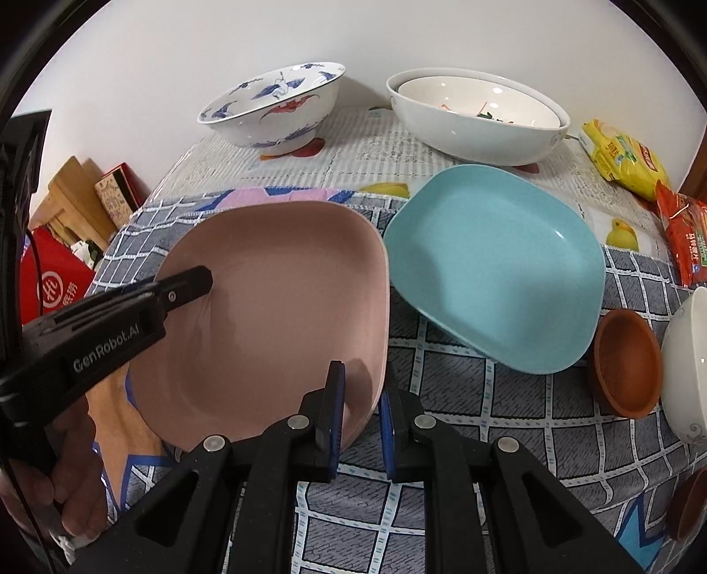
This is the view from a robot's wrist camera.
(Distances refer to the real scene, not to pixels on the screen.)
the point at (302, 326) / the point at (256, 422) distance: 61 millimetres
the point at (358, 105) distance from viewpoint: 325 millimetres
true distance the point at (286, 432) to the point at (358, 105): 414 millimetres
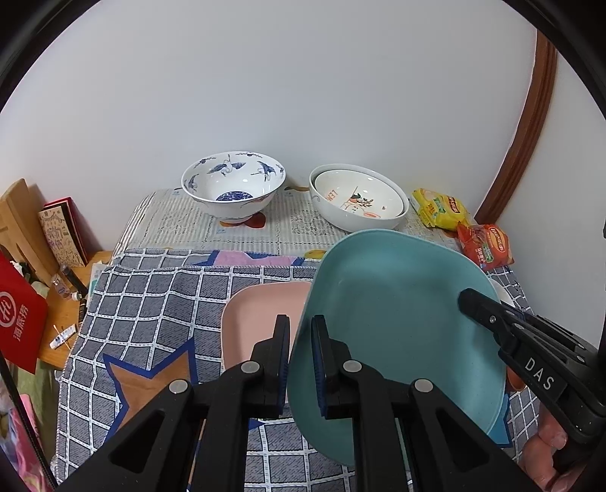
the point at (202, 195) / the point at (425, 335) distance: 410 millimetres
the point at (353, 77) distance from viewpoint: 335 millimetres
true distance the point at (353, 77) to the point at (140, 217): 503 millimetres
